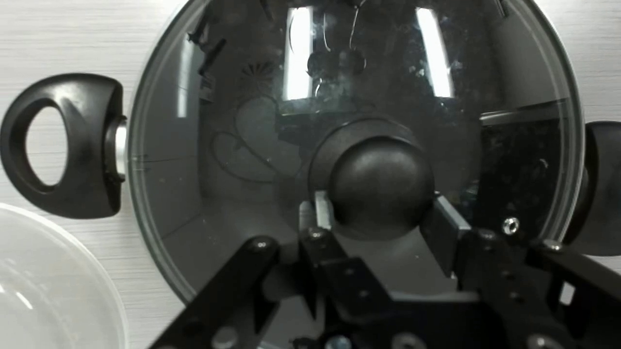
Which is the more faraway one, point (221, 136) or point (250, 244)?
Looks like point (221, 136).
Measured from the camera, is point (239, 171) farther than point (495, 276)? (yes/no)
Yes
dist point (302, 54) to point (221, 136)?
Close to 64 mm.
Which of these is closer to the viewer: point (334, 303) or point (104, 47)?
That's point (334, 303).
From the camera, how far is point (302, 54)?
It's 194 mm away.
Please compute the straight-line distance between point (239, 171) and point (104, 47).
Roughly 181 mm in a straight line.
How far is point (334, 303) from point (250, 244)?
They're about 36 mm apart.
